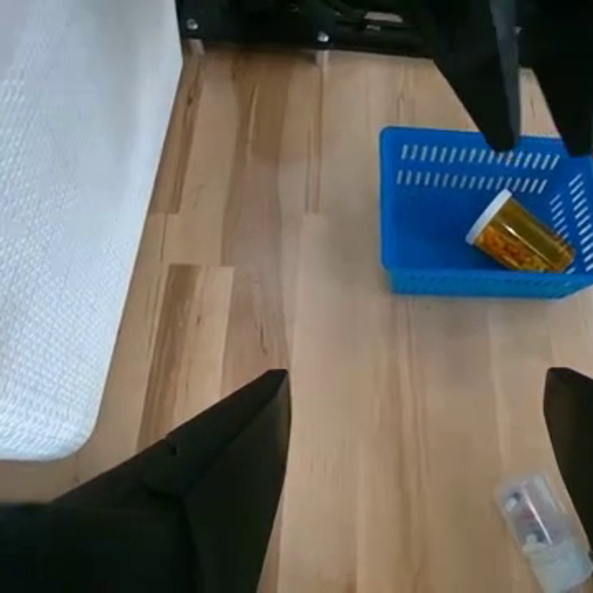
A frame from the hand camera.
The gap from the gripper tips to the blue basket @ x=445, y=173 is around 12.4 in.
